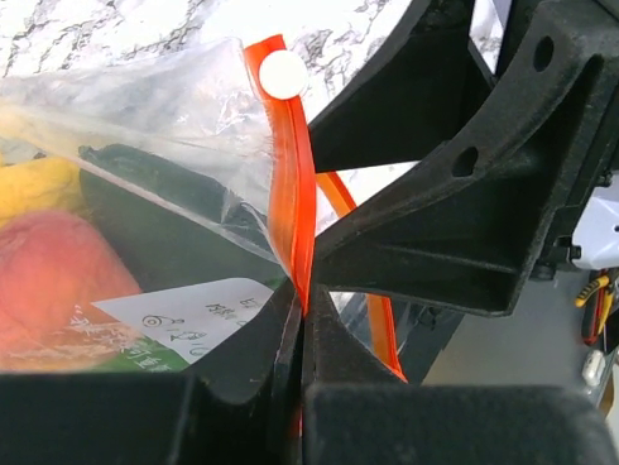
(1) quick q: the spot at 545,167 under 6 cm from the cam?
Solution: No.
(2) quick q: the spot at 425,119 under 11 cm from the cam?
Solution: No.
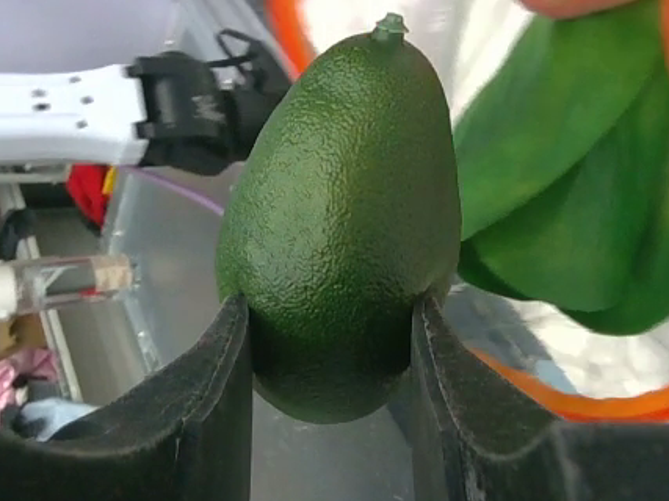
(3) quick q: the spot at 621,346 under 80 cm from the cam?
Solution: Yes.
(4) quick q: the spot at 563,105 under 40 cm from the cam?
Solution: Yes.
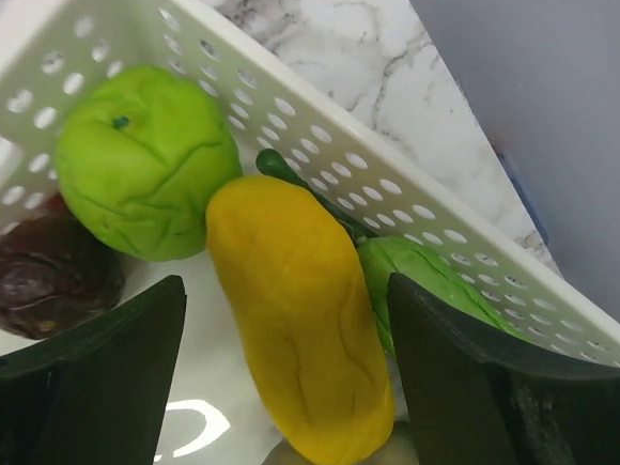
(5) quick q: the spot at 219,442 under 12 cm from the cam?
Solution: No.
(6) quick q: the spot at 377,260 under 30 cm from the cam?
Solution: Yes.
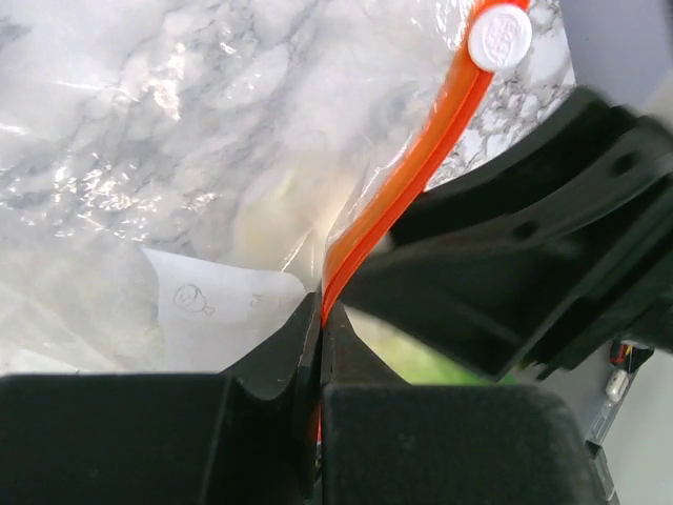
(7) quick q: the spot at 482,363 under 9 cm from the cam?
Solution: No.
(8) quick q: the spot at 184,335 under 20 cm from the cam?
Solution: No.
